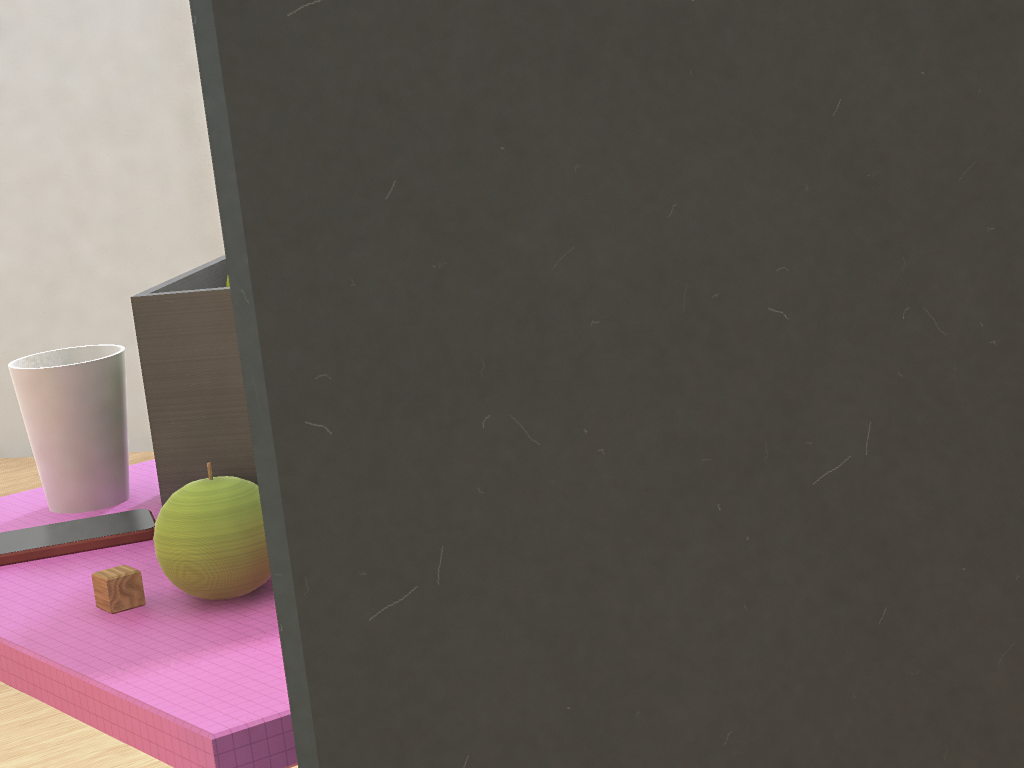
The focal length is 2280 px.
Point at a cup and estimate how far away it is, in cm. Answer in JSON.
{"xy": [77, 424], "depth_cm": 162.2}
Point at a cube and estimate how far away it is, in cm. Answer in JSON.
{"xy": [118, 589], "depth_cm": 136.1}
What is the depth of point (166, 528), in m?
1.341
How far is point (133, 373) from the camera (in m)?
5.616
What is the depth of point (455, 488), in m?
1.037
